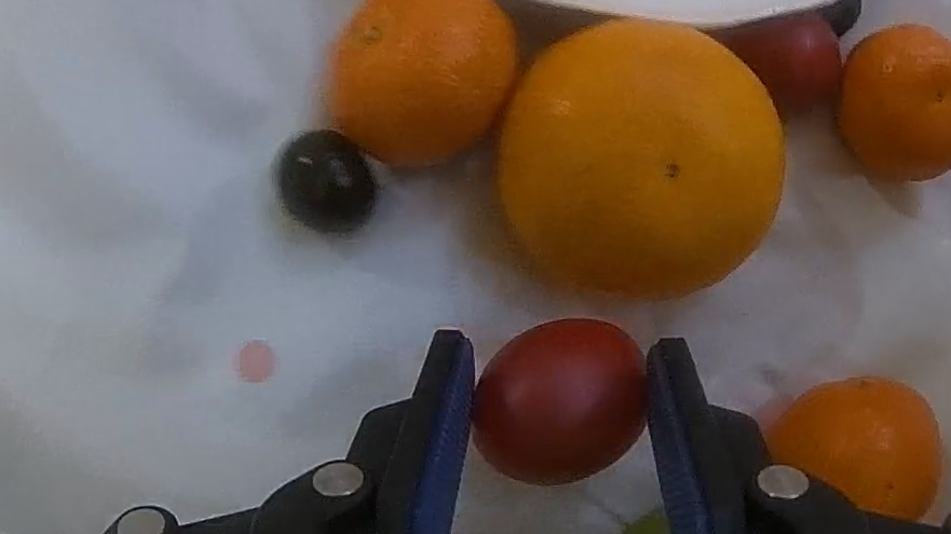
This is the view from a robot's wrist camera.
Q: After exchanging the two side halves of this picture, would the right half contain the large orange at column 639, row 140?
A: no
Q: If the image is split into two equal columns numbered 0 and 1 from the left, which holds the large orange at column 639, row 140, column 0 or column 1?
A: column 1
